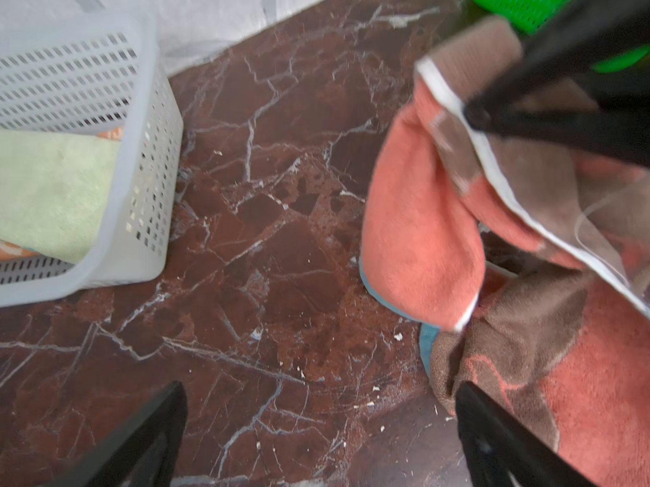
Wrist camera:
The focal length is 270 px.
- Does the towel at x=22, y=186 appear on the right-hand side relative to the gripper?
- no
- Relative to the gripper, how far over to the left or right is the white basket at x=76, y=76? Give it in mm. Tell me briefly.
- Best guess: 265 mm left.
- Relative to the claw's center line in the wrist camera, how far up or down is the white basket? Give it in mm. Tell me briefly.
- Approximately 105 mm up.
